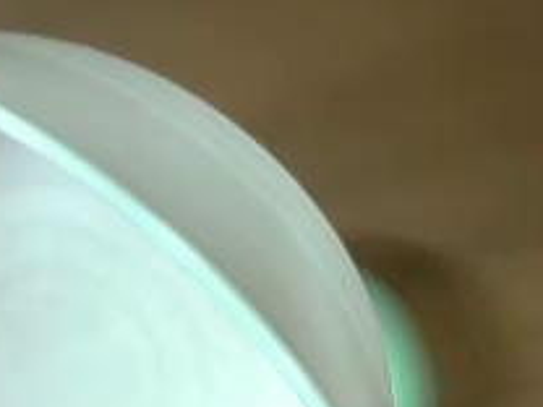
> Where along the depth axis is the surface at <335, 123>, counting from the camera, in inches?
I'd say 14 inches.
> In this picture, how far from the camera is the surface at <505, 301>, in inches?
13 inches from the camera.
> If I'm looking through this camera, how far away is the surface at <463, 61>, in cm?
Roughly 35 centimeters.
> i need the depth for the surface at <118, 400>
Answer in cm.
14 centimeters.
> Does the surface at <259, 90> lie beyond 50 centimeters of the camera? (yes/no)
no
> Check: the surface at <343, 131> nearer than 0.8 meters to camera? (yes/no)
yes
